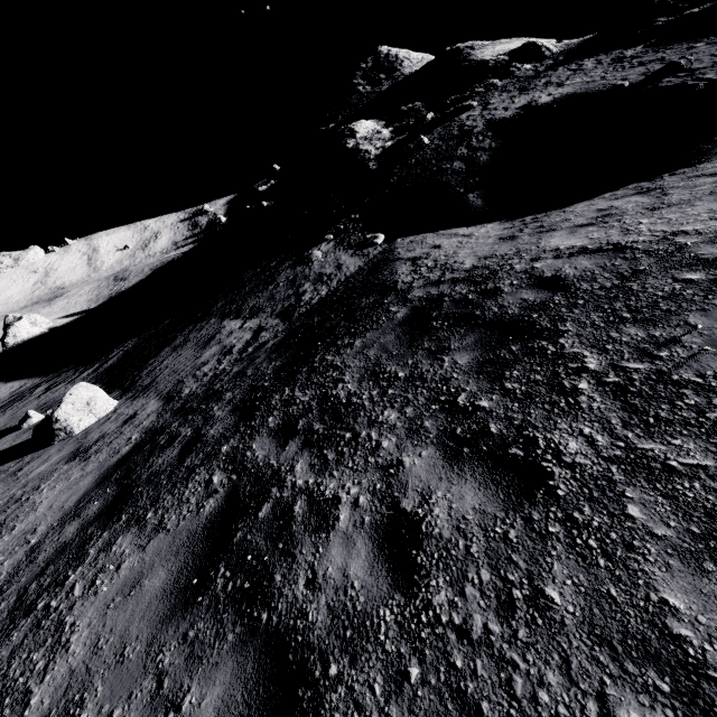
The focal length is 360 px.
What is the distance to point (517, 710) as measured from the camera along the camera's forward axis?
67.7 inches

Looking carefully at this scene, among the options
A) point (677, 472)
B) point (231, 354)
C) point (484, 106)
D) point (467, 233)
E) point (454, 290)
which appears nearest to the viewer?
point (677, 472)

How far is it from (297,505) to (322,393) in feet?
6.17

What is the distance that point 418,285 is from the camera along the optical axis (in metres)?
7.29

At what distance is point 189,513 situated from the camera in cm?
403

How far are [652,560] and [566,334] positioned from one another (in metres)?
2.50

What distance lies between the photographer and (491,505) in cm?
263

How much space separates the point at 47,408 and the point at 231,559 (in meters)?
15.7

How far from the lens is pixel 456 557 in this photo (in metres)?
2.43

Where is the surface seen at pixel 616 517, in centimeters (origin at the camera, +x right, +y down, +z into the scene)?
(160, 98, 223)

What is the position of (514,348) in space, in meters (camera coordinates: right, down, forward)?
(1.80, -0.11, 4.12)

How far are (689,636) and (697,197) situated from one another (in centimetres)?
713

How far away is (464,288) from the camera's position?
6168 mm

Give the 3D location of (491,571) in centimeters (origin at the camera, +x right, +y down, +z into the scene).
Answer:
(84, 135, 227)

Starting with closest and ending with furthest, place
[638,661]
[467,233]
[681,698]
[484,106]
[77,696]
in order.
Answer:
[681,698]
[638,661]
[77,696]
[467,233]
[484,106]

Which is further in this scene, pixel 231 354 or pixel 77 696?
pixel 231 354

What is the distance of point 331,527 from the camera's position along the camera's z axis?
3.08 metres

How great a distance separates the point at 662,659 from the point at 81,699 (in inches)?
150

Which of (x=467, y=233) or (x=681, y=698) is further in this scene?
(x=467, y=233)

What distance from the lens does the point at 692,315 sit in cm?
339

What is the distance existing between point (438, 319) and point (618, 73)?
62.2 ft

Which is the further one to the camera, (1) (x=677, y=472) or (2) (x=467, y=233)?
(2) (x=467, y=233)

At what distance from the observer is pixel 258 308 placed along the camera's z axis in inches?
503
